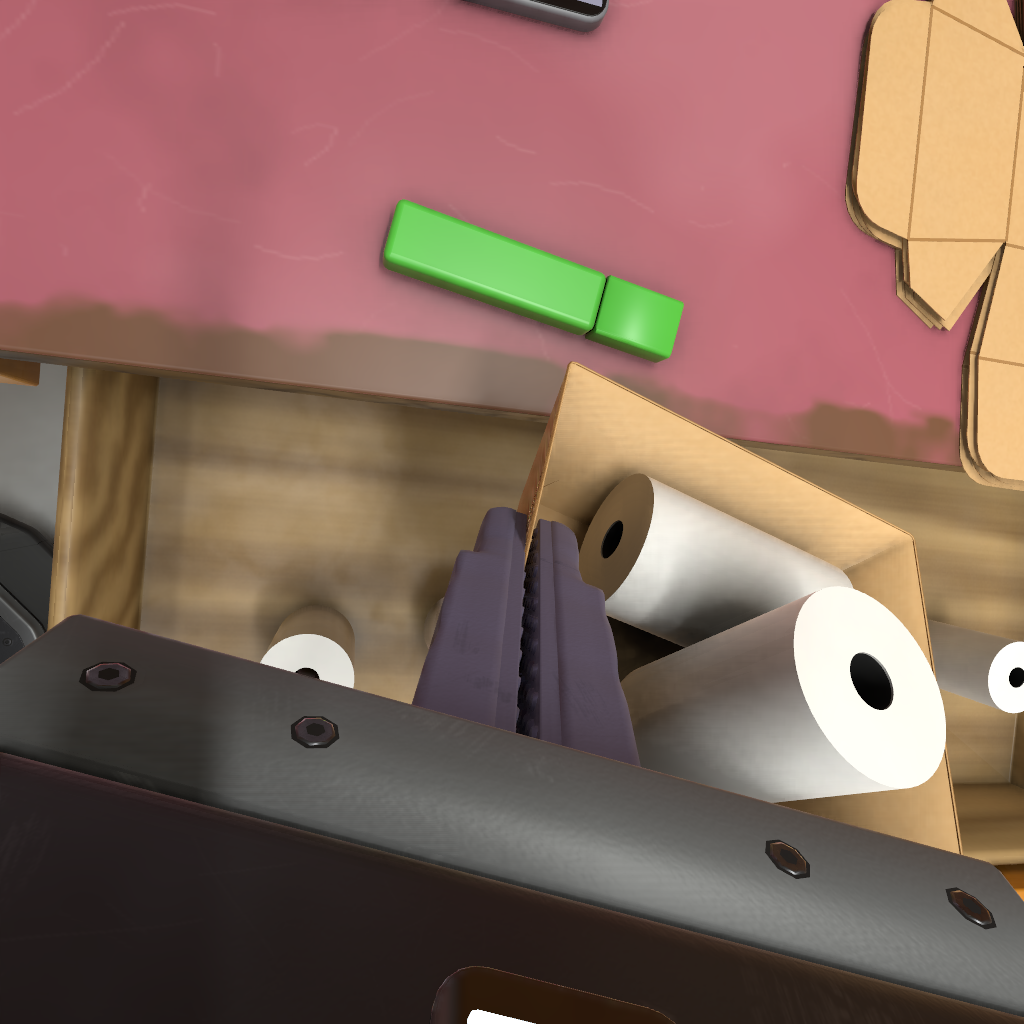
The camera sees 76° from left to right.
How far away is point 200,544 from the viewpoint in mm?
369

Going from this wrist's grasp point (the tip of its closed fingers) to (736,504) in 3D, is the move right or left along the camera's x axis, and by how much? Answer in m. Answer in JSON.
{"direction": "right", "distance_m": 0.074}

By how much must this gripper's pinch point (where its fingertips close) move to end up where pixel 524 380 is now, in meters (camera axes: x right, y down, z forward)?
(0.003, -0.065, 0.082)

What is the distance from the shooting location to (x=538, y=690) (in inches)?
4.11

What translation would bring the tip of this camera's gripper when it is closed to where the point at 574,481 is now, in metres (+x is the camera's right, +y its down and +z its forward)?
(0.019, -0.022, 0.038)

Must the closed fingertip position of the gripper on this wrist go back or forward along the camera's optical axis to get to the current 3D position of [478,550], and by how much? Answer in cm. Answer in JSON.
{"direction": "back", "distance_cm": 3.4}

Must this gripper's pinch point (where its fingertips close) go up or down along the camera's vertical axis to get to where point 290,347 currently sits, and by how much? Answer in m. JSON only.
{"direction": "up", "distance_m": 0.073}

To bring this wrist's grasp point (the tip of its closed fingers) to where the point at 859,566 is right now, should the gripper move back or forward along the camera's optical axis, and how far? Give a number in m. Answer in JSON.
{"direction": "forward", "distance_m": 0.049}

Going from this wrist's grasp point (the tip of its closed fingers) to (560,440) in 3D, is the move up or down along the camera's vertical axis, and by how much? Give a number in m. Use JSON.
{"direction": "up", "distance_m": 0.035}

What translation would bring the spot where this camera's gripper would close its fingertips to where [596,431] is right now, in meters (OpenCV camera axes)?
(0.024, -0.037, 0.022)

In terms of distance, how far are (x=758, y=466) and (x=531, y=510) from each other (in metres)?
0.085

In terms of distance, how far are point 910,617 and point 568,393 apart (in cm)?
13.2

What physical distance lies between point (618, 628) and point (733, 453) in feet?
0.227

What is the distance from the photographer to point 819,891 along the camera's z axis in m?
0.065

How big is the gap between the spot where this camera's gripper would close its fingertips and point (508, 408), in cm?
9.7

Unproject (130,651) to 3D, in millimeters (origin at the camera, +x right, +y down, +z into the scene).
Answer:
(-40, 15, 68)

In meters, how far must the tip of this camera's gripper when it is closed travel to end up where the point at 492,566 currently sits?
0.046

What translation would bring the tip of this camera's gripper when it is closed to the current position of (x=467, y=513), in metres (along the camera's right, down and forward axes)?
(-0.030, -0.011, 0.217)

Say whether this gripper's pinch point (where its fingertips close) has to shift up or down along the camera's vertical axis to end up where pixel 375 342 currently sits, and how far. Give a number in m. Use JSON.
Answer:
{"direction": "up", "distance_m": 0.077}

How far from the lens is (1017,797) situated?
1.577 feet
